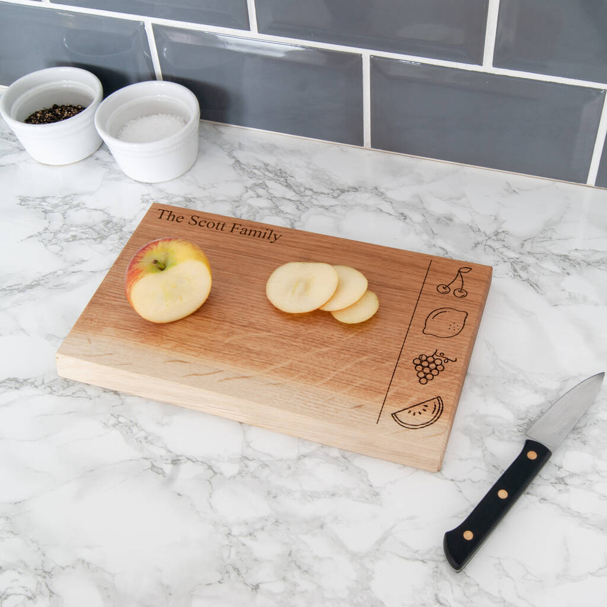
real length of the grey wall tile at pixel (483, 119) ... 187 mm
the white ceramic ramekin at pixel (157, 150) width estimate ... 90 mm
estimated width of the black knife handle at pixel (494, 505) ... 18 mm
the white ceramic ramekin at pixel (157, 150) z distance from camera ... 915 mm
depth to the wooden chopping board at pixel (290, 347) ... 790 mm
